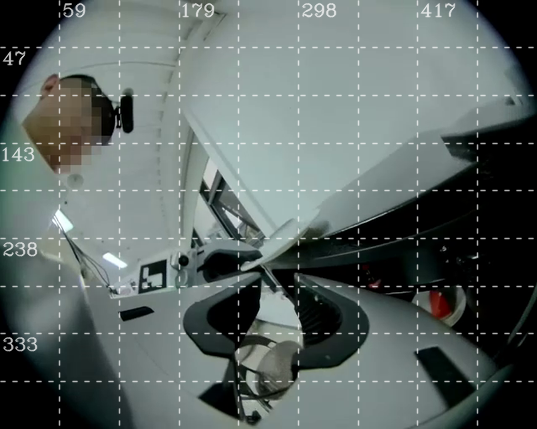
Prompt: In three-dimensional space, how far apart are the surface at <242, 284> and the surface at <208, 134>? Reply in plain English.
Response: Looks like 103.9 cm.

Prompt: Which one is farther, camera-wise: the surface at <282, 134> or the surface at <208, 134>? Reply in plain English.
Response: The surface at <208, 134> is deeper.

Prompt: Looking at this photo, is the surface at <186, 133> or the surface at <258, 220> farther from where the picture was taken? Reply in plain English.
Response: It's the surface at <186, 133>.

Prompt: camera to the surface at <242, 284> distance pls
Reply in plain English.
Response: I'd estimate 8.1 cm.

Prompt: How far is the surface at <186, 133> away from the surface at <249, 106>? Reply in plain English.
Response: About 119.8 cm apart.

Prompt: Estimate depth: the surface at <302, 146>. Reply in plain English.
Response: I'd say 46.9 cm.

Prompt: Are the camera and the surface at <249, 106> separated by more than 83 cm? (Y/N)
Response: N

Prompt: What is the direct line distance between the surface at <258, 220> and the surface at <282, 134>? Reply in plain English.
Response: Just about 47.3 cm.

